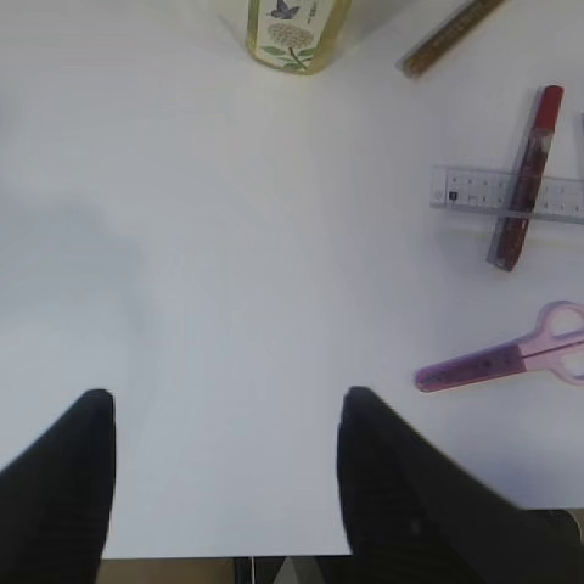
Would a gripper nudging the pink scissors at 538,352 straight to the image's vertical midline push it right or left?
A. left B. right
A.
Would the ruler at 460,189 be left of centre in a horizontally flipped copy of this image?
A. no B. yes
B.
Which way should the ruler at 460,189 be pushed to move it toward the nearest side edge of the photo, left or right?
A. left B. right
B.
